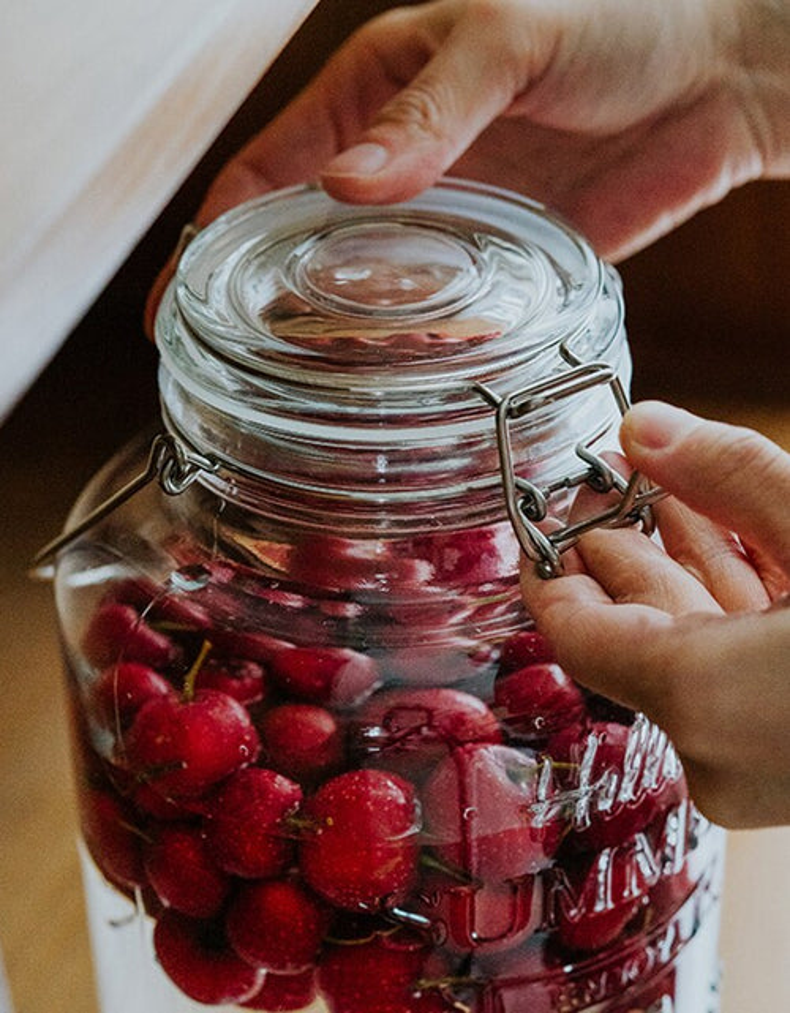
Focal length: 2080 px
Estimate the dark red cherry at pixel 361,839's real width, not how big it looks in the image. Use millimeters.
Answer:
23mm
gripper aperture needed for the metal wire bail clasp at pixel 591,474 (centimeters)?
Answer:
3.2cm
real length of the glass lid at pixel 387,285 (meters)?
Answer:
0.096m
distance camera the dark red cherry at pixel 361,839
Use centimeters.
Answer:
42.3cm
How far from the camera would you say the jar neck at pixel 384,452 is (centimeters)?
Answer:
42.8cm
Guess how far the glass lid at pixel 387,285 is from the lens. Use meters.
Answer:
0.467m
